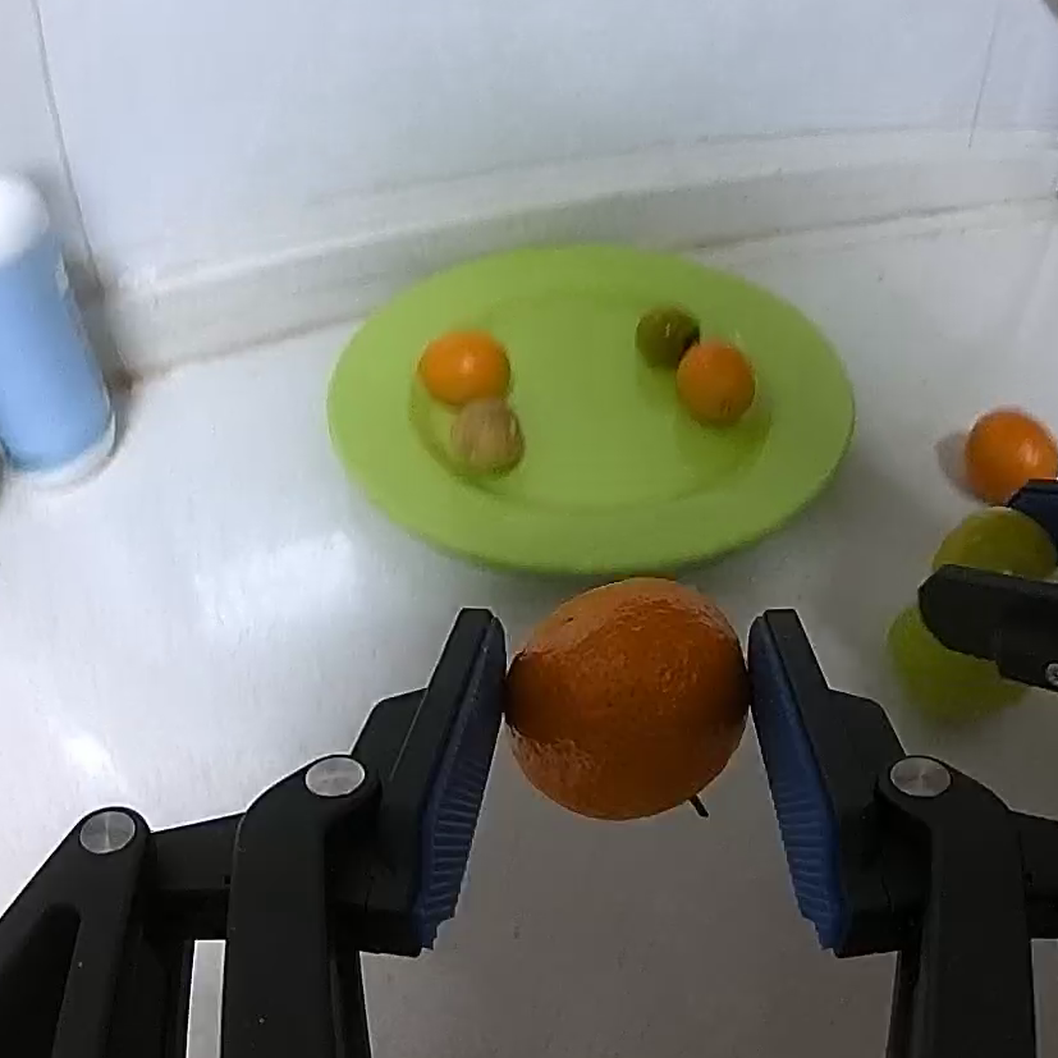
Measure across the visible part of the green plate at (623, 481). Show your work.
Real size: about 21.6 cm
Edge pixels: (329, 410), (852, 410)
Size in the image = 852 - 329 = 523 px
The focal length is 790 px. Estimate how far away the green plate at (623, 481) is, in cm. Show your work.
Distance = focal length * real size / size in the image = 790 * 21.6 / 523 = 32.6 cm
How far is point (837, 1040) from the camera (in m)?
0.15
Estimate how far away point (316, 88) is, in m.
0.33
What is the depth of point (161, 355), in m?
0.35
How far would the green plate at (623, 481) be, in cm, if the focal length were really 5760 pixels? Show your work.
Distance = focal length * real size / size in the image = 5760 * 21.6 / 523 = 237.9 cm
